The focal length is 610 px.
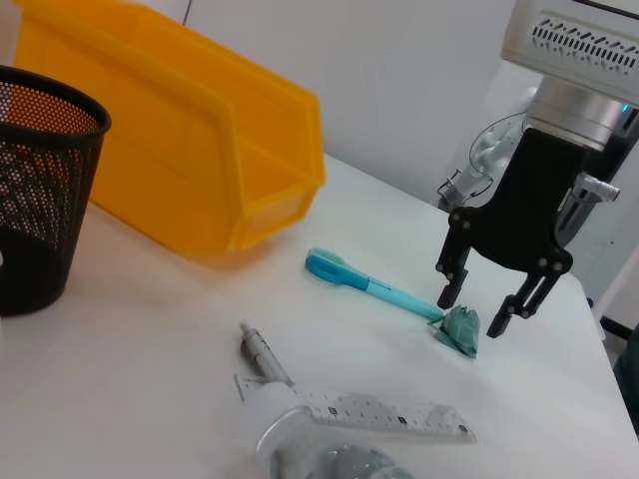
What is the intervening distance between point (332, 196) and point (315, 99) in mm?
194

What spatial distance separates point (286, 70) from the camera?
806mm

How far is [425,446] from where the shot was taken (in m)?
0.350

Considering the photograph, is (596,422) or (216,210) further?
(596,422)

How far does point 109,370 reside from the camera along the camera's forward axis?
30.5cm

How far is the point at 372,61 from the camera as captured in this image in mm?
781

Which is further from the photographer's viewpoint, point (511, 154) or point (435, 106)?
point (511, 154)

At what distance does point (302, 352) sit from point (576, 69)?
22.6cm

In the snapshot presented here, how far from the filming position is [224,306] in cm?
39.4

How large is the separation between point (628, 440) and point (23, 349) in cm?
41.2

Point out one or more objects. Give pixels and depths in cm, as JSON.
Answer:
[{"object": "scissors", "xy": [364, 282], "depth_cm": 48.7}, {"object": "bin", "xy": [181, 150], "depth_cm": 39.0}, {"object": "teal plastic scrap", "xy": [461, 330], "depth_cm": 46.6}]

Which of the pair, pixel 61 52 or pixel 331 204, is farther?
pixel 331 204

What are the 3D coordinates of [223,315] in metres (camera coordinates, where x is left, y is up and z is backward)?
(0.057, -0.047, -0.384)

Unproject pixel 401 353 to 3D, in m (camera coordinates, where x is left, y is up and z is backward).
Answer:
(-0.063, -0.079, -0.429)

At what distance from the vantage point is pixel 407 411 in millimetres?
365

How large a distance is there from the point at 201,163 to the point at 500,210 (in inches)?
7.62

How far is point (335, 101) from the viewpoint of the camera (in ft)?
2.649

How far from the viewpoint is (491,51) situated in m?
0.751
